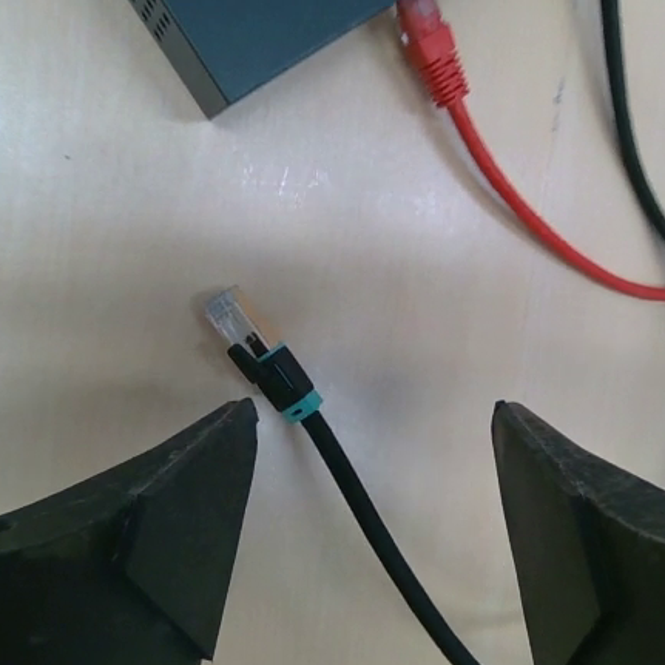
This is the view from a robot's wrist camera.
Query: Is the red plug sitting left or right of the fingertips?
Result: right
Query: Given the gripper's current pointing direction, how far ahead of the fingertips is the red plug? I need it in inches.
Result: 4.2in
